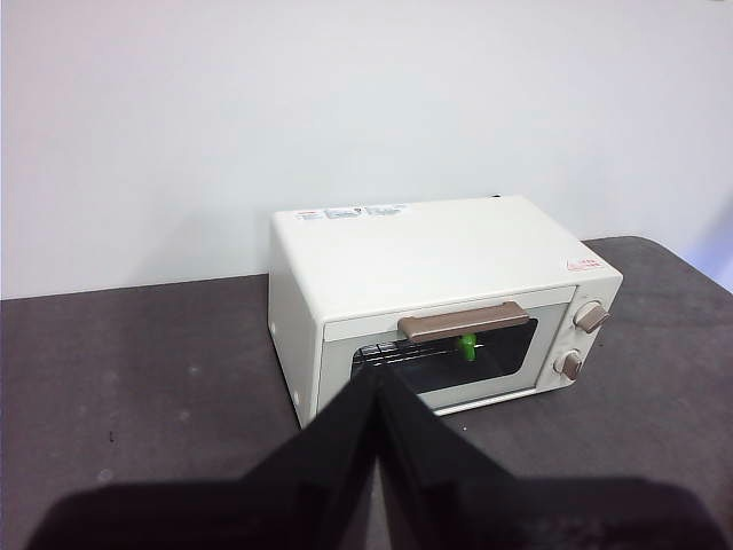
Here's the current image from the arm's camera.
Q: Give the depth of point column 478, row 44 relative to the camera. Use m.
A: 0.774 m
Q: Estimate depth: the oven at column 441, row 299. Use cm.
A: 50.9 cm
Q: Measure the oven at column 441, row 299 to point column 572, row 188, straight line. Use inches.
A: 24.5 in
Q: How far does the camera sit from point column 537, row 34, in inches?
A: 31.5 in
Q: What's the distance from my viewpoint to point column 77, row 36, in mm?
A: 600 mm
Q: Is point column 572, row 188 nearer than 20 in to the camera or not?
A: No
